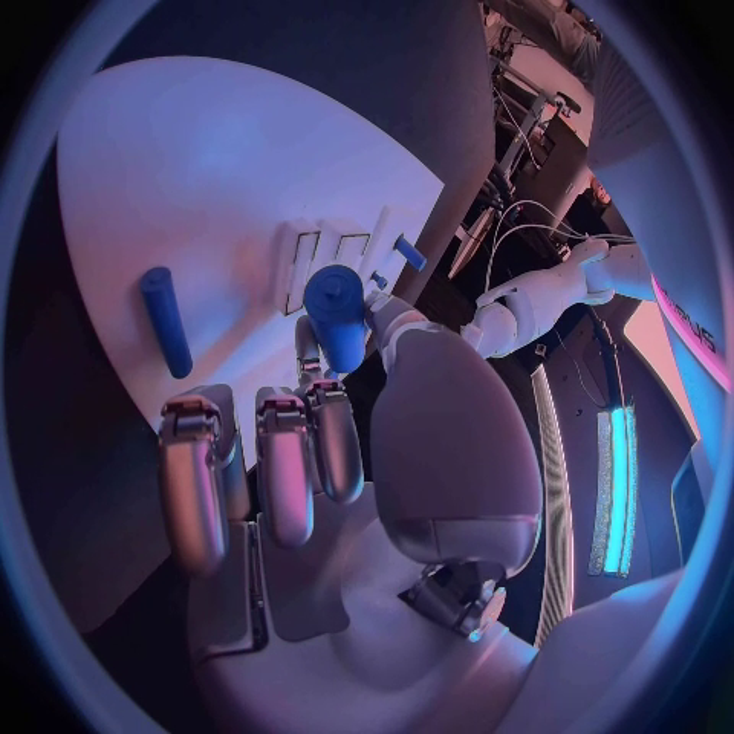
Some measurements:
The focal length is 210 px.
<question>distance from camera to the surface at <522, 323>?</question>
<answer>32.3 cm.</answer>
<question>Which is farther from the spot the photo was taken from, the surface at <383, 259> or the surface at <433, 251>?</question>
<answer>The surface at <433, 251>.</answer>
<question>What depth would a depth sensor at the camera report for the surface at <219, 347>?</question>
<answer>12.2 cm.</answer>
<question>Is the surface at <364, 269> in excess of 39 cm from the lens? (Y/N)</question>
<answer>N.</answer>
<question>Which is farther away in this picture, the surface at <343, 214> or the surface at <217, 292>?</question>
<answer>The surface at <343, 214>.</answer>
